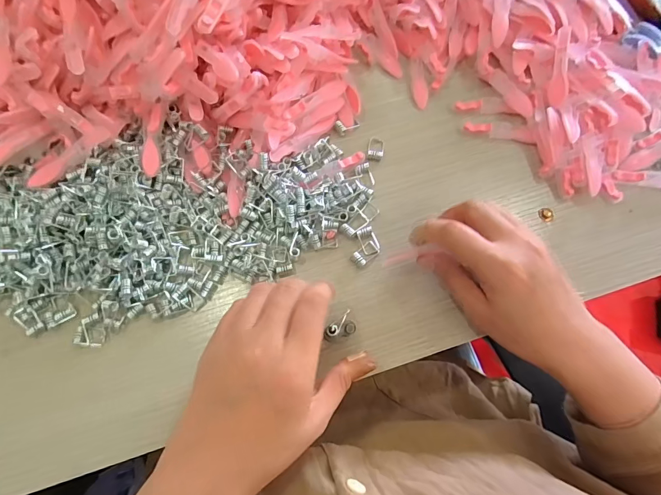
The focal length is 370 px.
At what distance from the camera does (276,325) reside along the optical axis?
21.7cm

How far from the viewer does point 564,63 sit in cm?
32.5

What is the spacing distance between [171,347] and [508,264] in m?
0.251

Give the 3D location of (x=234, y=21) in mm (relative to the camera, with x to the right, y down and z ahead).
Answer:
(-77, -183, 298)

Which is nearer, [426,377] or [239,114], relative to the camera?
[239,114]

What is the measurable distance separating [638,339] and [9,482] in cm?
77.5

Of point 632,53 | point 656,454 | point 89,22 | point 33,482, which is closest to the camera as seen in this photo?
point 656,454

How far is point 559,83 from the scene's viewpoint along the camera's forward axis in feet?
1.067

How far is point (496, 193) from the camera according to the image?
1.057 ft

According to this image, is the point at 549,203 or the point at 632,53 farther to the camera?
the point at 632,53

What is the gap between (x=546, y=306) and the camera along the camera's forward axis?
0.760 ft

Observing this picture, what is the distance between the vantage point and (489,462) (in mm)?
233

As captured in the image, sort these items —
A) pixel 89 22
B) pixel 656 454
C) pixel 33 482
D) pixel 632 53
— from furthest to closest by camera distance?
pixel 632 53 → pixel 89 22 → pixel 33 482 → pixel 656 454

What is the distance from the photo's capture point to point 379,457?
0.239 meters

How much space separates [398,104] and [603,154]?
18.0 centimetres

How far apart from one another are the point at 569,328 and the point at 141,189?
0.335 meters

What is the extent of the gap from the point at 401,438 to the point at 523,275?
162 millimetres

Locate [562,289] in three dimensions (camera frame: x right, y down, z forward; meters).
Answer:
(0.153, 0.028, 0.243)

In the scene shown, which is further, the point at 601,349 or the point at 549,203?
the point at 549,203

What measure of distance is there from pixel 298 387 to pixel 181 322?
13.3 centimetres

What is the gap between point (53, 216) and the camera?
290 millimetres

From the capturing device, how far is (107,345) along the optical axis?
289 millimetres

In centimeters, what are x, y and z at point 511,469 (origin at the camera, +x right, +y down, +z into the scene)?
(11.2, 13.7, 22.8)
